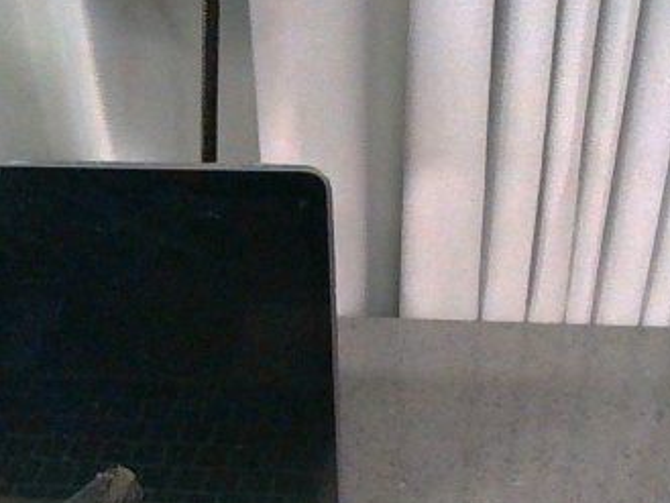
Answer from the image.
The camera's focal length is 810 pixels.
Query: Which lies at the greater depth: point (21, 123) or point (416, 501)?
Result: Point (21, 123)
